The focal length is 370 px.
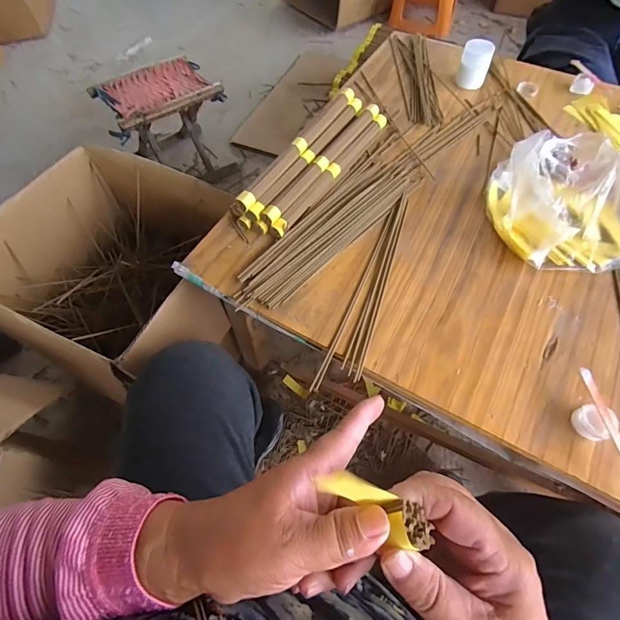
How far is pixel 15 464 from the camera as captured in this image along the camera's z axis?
474mm

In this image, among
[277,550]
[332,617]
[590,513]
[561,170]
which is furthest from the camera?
[561,170]

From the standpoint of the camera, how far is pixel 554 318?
0.485 meters

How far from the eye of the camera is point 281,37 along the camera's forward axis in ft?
5.347

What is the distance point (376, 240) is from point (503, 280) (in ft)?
0.611

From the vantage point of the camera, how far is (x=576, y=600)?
336 mm

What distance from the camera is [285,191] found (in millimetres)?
562

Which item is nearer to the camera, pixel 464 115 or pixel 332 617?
pixel 332 617

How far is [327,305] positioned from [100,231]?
2.077 ft

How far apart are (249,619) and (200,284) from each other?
400 mm

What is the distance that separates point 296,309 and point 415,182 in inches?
11.91

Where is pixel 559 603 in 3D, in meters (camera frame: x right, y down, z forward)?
(0.231, 0.272, 0.342)

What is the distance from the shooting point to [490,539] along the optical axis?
0.588ft

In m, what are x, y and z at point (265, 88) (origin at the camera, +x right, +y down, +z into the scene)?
(-0.178, -0.881, 1.469)

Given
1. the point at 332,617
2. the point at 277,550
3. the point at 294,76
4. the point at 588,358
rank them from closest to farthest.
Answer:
the point at 277,550 < the point at 332,617 < the point at 588,358 < the point at 294,76

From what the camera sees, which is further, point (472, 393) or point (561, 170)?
point (561, 170)

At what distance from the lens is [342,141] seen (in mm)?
628

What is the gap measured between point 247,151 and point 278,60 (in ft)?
1.775

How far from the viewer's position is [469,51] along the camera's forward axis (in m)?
0.697

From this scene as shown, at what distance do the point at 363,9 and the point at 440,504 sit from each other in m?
2.075

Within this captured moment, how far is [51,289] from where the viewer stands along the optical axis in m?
0.741

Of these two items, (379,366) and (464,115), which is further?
(464,115)

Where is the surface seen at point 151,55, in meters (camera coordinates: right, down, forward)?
(-0.678, -1.089, 1.580)
